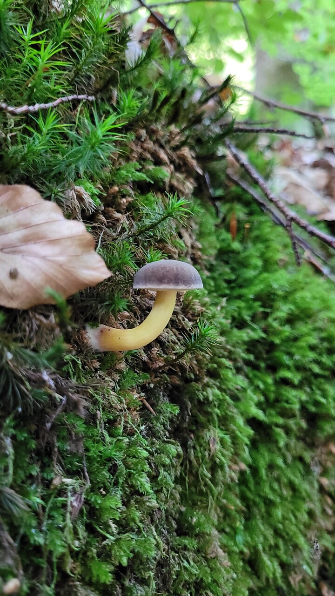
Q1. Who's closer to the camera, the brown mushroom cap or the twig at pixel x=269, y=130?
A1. Measured from the camera, the closer of the brown mushroom cap and the twig at pixel x=269, y=130 is the brown mushroom cap.

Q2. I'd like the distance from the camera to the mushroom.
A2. The scene depth at the mushroom is 16.8 cm.

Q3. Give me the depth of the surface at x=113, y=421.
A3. The surface at x=113, y=421 has a depth from the camera of 15.4 cm.

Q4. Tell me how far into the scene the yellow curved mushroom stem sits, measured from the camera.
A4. In this image, the depth of the yellow curved mushroom stem is roughly 16.2 cm.

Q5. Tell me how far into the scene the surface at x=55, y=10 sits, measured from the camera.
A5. By my estimate, the surface at x=55, y=10 is 17.2 cm from the camera.

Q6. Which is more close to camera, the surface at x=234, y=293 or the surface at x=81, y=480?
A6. Of the surface at x=234, y=293 and the surface at x=81, y=480, the shallower in depth is the surface at x=81, y=480.

